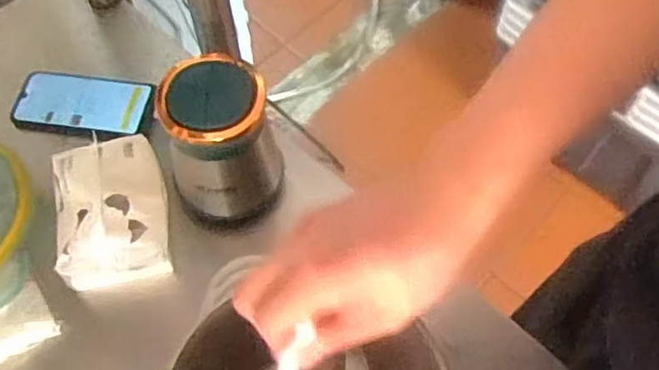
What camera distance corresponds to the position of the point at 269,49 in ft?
5.713

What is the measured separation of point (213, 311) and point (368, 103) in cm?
128.1

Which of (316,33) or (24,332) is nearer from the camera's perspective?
(24,332)

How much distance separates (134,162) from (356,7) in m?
1.387

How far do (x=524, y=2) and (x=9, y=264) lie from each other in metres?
1.095

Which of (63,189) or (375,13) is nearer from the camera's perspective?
(63,189)

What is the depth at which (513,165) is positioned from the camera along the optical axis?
33.2 centimetres

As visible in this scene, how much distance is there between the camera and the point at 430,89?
1.724 m

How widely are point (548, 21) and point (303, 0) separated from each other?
154.9cm

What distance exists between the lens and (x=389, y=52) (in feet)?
5.723

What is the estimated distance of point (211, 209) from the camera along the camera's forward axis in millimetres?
591

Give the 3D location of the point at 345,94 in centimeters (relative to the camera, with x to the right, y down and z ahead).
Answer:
(4.1, -23.6, 167.4)

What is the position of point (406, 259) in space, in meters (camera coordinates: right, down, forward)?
(0.040, 0.039, 0.331)

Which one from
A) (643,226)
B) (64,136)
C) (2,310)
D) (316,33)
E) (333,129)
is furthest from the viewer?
(316,33)

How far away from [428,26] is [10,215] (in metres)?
1.411

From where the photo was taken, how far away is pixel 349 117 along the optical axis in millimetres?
1646

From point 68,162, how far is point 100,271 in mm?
105

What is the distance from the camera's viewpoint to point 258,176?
1.899ft

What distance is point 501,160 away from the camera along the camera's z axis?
331 millimetres

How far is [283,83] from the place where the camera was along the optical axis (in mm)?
1635

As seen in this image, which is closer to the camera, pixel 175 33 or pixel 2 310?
pixel 2 310

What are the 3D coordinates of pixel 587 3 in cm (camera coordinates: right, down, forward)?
(13.4, -9.4, 33.3)

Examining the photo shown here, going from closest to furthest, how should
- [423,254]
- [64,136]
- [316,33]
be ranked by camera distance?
[423,254]
[64,136]
[316,33]
